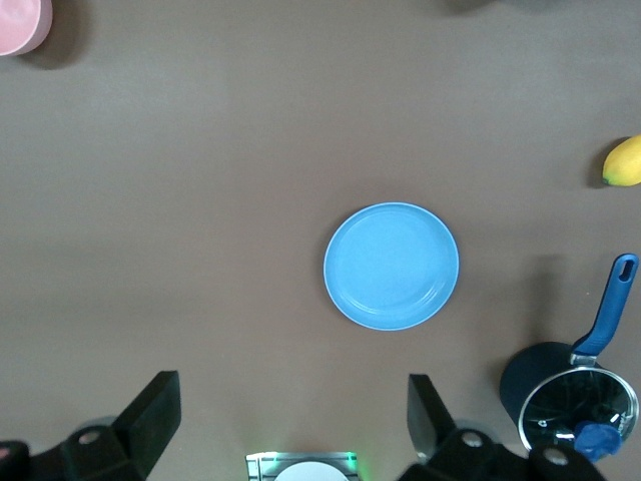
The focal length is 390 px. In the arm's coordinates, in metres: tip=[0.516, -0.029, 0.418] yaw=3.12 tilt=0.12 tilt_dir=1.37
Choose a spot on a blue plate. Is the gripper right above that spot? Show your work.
Blue plate: at (391, 266)
Spot straight below the gripper: (318, 216)
Offset right in the picture ≈ 0.109 m
Offset up in the picture ≈ -0.076 m
Picture right, in the arm's axes = (cos(yaw), sin(yaw)) = (cos(3.12), sin(3.12)) = (-1.000, 0.022)
Picture up, in the arm's axes = (-sin(yaw), cos(yaw)) = (-0.022, -1.000)
Move = offset right × picture right + offset up × picture up = 0.109 × (-1.000, 0.022) + (-0.076) × (-0.022, -1.000) = (-0.107, 0.078) m
Goal = tip + move = (0.516, -0.029) + (-0.107, 0.078) = (0.409, 0.049) m
Length of the move = √((-0.107)² + 0.078²) = 0.132 m
Lined up (within 0.02 m)? 0.132 ≥ 0.02, so no
